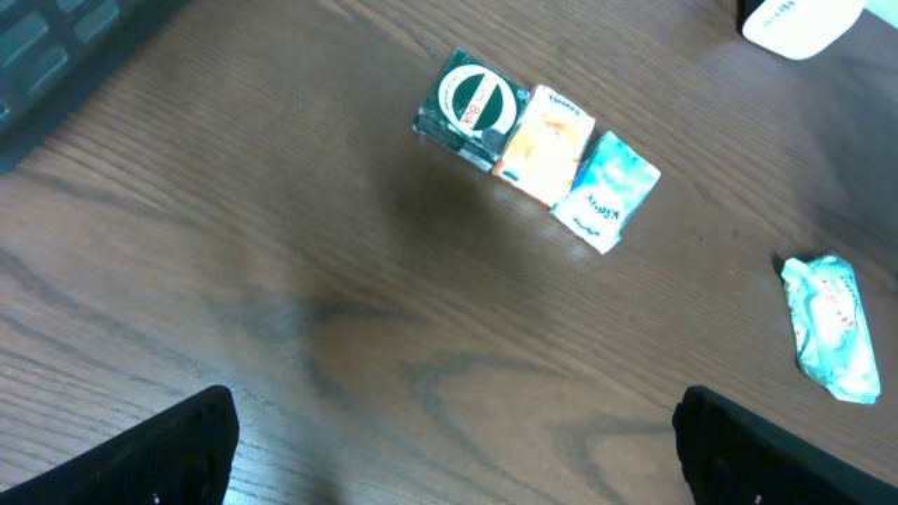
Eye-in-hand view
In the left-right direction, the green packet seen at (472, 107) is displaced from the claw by 1.4 centimeters to the right.
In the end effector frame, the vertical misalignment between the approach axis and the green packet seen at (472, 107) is 2.6 centimeters up.
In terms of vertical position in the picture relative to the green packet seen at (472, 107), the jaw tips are further down.
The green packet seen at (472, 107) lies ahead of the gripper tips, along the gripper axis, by 24.8 centimeters.
